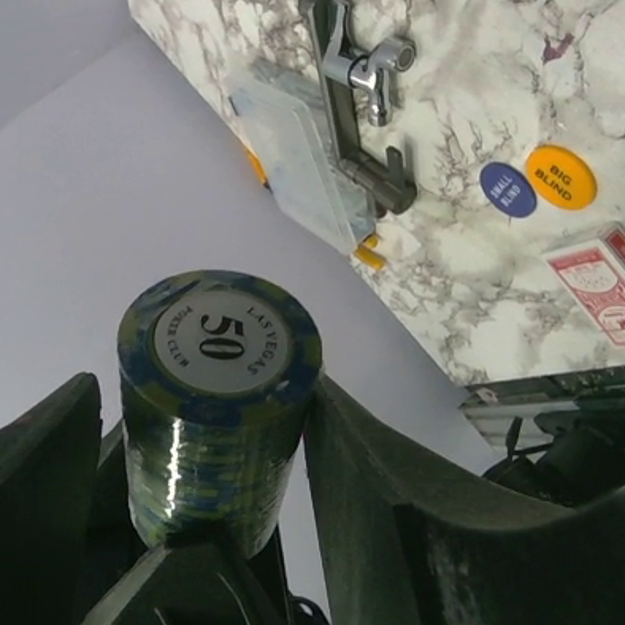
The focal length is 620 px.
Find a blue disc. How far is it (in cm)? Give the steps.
Pixel: (508, 189)
Opposite edges: (485, 166), (532, 213)
Size in the image = √((532 - 485)² + (213 - 166)²) = 66 px
Real size ≈ 4.8 cm
Distance from the camera = focal length × real size / size in the image = 620 × 4.8 / 66 = 45.1 cm
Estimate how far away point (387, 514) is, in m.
0.067
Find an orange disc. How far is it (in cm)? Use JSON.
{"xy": [560, 176], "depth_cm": 39.7}
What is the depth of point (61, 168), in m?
0.929
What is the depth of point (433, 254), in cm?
62.6
